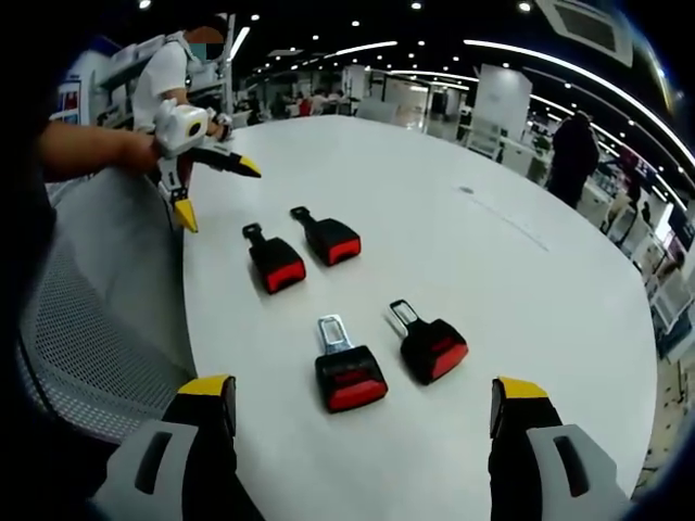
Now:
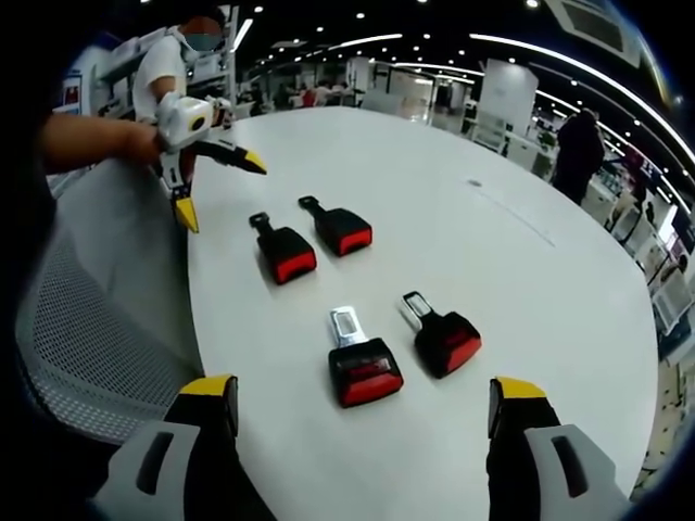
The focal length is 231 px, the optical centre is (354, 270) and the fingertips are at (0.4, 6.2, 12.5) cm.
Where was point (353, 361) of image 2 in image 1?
[339, 367]
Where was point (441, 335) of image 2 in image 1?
[427, 342]
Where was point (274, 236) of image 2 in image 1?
[265, 246]
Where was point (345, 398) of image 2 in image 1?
[332, 404]
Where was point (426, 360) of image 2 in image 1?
[411, 367]
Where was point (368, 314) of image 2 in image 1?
[355, 322]
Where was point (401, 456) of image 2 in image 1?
[387, 461]
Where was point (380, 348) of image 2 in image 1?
[365, 356]
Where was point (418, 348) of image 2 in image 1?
[404, 355]
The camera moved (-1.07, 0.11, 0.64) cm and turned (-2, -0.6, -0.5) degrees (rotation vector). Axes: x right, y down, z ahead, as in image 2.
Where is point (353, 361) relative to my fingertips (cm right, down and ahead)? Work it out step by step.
Match in image 1: (339, 367)
Lens distortion: too large to triangulate
Depth: about 17.1 cm
Right of the camera: about 0.0 cm
Down from the camera: about 7.1 cm
Offset = (right, down, depth) - fingertips = (0.0, 7.1, 17.1) - (0.4, 6.2, 12.5) = (-0.4, 0.9, 4.6) cm
Between the fingers? no
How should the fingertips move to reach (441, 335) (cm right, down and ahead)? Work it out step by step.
Match in image 1: (427, 342)
Lens distortion: too large to triangulate
Depth: about 19.0 cm
Right of the camera: about 7.8 cm
Down from the camera: about 5.9 cm
Offset = (right, down, depth) - fingertips = (7.8, 5.9, 19.0) - (0.4, 6.2, 12.5) = (7.4, -0.3, 6.5) cm
Between the fingers? no
